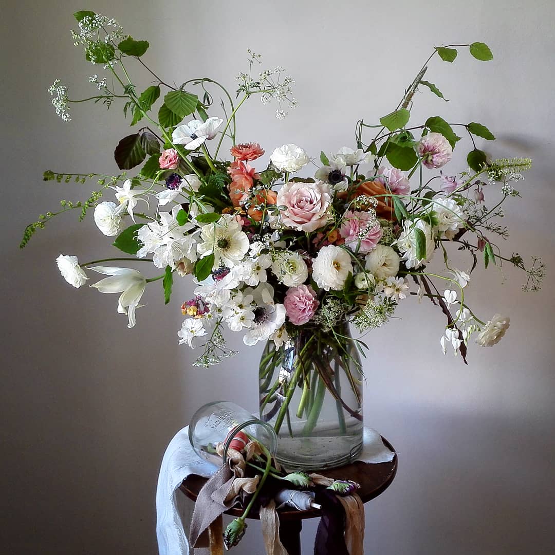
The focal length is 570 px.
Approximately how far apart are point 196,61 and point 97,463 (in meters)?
1.04

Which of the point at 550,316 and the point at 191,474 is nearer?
the point at 191,474

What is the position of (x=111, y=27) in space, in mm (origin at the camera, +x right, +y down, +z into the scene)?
(-380, -573, 1310)

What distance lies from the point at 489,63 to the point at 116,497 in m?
1.40

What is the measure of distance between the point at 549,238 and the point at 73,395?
1193 mm

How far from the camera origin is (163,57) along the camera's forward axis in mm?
1372

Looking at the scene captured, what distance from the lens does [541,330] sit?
4.28 ft

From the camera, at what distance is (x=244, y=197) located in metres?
0.88

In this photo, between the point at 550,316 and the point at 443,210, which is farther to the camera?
the point at 550,316

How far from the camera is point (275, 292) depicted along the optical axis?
3.10 feet

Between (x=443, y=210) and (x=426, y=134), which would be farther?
(x=426, y=134)

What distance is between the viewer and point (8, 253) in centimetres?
134

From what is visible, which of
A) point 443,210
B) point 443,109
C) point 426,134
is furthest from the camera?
point 443,109

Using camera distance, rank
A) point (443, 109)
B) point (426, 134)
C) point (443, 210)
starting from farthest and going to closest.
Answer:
point (443, 109), point (426, 134), point (443, 210)

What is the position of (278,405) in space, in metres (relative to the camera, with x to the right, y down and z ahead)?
(0.00, 0.23, 1.02)

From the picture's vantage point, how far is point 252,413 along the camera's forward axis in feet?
4.82

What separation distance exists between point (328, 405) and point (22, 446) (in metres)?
0.85

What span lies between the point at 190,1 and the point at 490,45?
0.69 meters

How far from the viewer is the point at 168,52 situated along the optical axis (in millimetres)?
1369

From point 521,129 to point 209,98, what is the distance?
2.31ft

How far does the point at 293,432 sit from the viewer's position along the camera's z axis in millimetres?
1006

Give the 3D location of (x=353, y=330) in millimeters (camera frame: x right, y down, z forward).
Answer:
(187, 131, 1410)

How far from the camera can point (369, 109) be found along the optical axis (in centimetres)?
133
